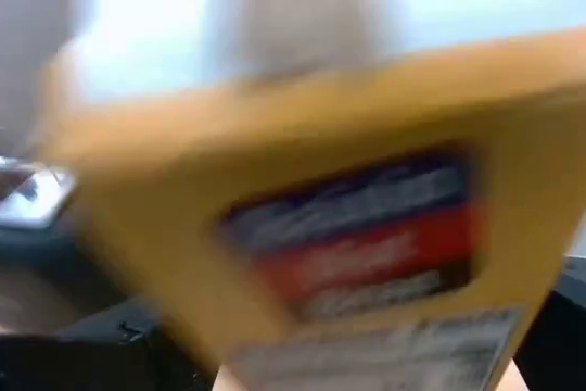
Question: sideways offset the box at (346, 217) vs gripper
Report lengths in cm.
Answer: Left 0.9cm.

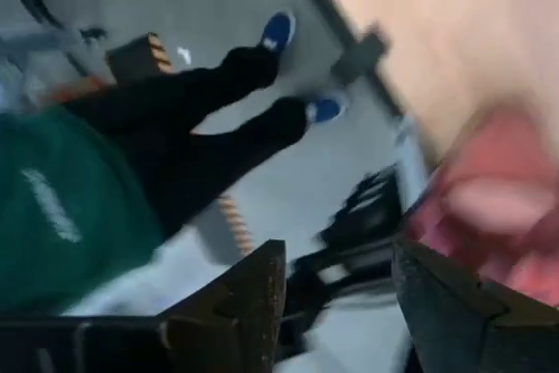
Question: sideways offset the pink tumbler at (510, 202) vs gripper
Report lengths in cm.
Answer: Right 11.8cm.

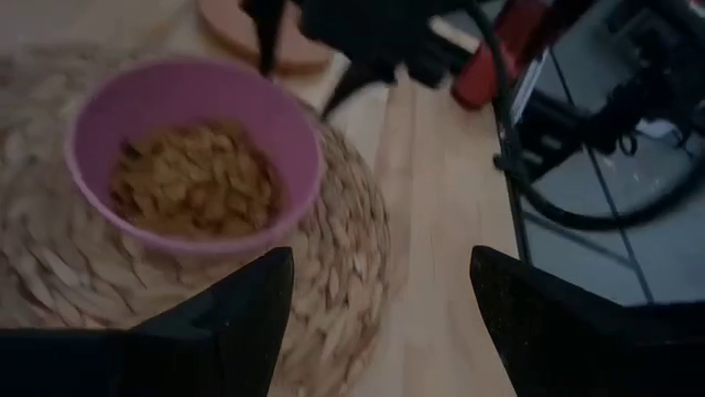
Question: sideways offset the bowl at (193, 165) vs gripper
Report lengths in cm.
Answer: Left 12.3cm.

